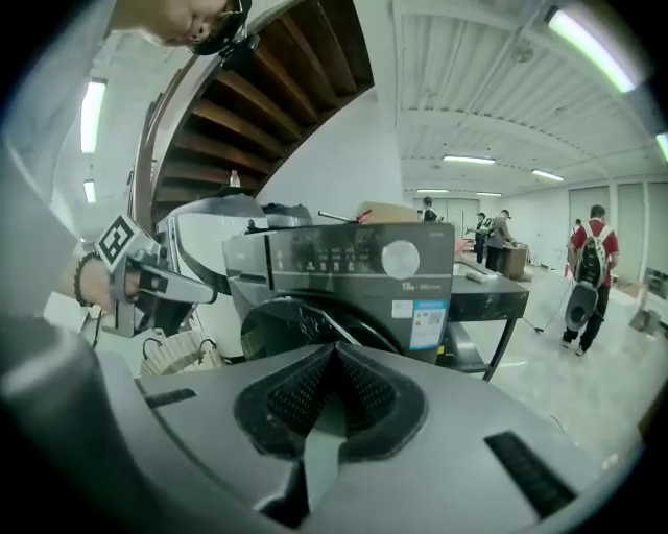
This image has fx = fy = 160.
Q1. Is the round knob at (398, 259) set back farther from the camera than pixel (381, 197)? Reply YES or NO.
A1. NO

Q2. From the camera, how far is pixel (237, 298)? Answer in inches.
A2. 17.7 inches

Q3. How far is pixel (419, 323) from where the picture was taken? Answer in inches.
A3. 11.0 inches

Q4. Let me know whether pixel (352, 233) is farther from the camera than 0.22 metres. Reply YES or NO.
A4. YES

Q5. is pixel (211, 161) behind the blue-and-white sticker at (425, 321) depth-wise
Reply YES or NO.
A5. YES

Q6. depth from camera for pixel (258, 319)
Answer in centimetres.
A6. 36.1 centimetres

